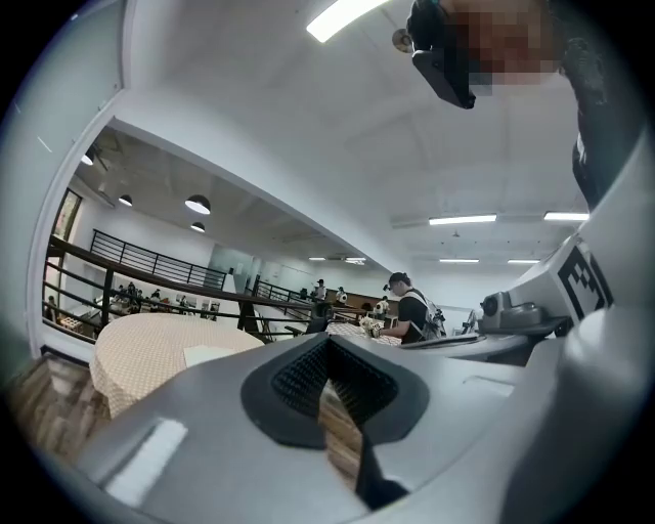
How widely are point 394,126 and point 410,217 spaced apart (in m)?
2.672

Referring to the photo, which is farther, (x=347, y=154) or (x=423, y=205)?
(x=423, y=205)

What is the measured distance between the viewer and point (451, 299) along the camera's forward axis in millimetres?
4992

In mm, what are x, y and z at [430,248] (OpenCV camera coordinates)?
(3980, -407, 5251)

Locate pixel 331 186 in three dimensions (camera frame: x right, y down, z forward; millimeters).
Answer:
(79, -1283, 2587)

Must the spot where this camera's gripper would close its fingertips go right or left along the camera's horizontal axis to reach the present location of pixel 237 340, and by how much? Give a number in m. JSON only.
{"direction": "left", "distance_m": 0.649}

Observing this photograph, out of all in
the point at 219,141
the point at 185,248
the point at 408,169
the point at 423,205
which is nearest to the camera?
the point at 219,141

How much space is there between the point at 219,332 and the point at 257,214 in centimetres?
599.0

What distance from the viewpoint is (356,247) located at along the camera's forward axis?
303.8 cm

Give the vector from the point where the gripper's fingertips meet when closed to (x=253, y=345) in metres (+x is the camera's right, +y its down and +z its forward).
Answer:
(-0.528, 0.563, 0.837)

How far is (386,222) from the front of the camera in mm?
4271

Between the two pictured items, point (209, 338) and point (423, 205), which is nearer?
point (209, 338)

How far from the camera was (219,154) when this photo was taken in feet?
4.095

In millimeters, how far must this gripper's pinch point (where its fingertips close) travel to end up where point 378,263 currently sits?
3875

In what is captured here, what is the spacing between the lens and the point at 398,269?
495.2 centimetres

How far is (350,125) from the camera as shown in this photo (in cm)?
213.0

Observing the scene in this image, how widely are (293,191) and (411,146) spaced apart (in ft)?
7.494

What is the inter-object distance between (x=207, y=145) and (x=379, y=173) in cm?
309.3

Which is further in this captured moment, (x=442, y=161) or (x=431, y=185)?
(x=431, y=185)

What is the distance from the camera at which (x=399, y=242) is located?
5.123 metres

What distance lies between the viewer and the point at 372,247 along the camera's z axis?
3.558 m

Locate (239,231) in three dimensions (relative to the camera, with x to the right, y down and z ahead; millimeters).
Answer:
(-4173, -1303, 6796)

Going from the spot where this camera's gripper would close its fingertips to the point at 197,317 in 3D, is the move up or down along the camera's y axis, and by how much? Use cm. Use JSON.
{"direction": "down", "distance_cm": 45.5}

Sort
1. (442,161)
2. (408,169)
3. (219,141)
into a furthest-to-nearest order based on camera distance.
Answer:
(408,169)
(442,161)
(219,141)

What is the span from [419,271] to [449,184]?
4.287 m

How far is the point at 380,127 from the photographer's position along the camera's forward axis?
2039mm

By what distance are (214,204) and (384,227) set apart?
260.22 inches
